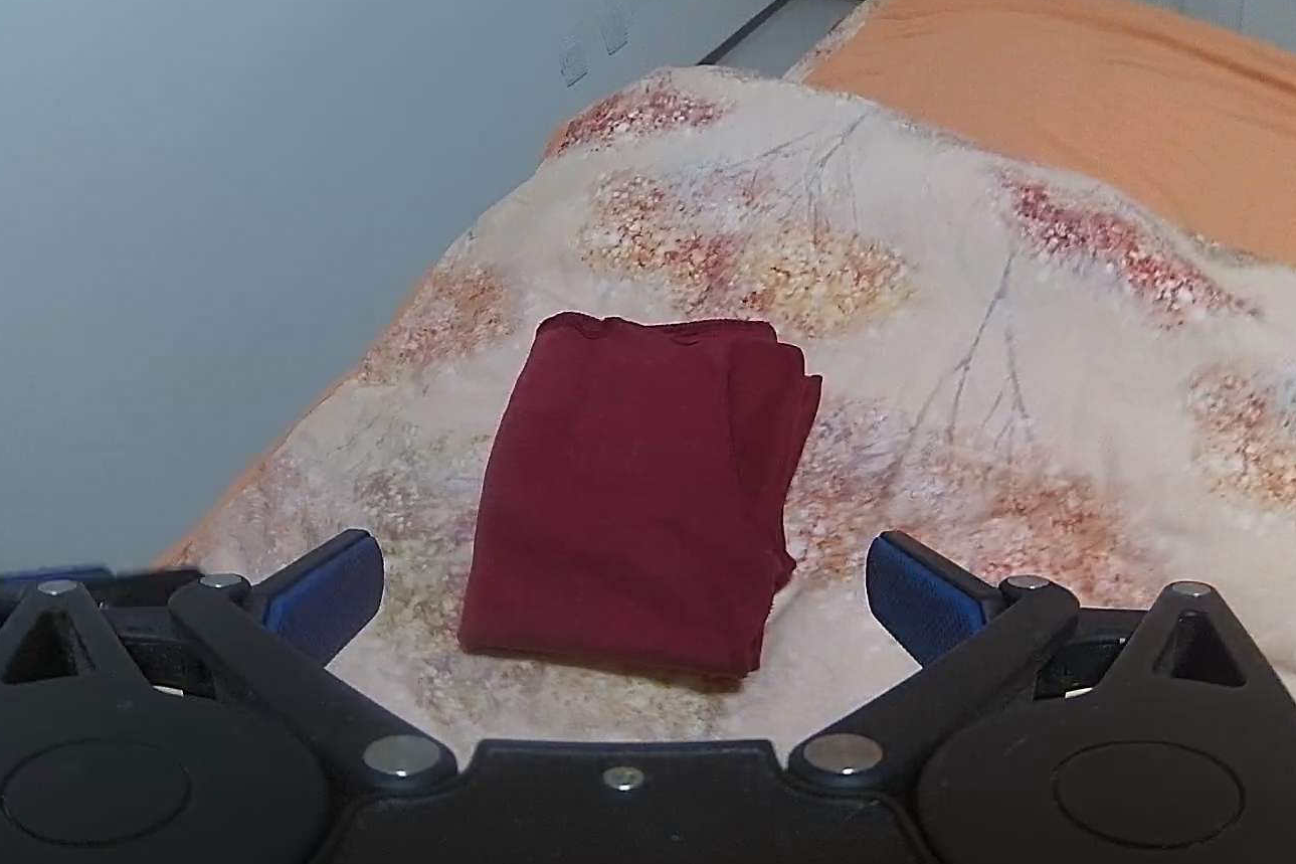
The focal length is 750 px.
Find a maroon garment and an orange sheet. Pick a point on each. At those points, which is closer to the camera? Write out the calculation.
Maroon garment: pixel (645, 452), depth ≈ 49.9 cm
Orange sheet: pixel (1249, 188), depth ≈ 68.0 cm
Compare the depths: 49.9 < 68.0
Closer to the camera: maroon garment
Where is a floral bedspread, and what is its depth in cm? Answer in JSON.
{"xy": [1104, 401], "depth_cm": 46.4}
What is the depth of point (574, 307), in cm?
64.2
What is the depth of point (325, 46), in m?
1.287
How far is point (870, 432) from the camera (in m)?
0.512
